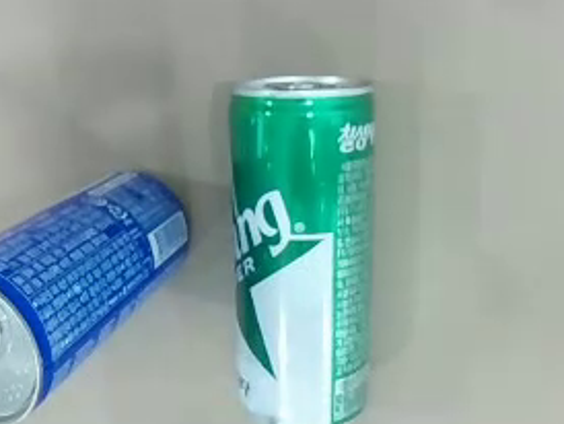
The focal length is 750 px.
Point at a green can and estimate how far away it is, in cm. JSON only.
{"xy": [301, 128], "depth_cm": 24.4}
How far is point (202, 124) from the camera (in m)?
0.301
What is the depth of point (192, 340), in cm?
33.6
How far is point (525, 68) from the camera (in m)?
0.259
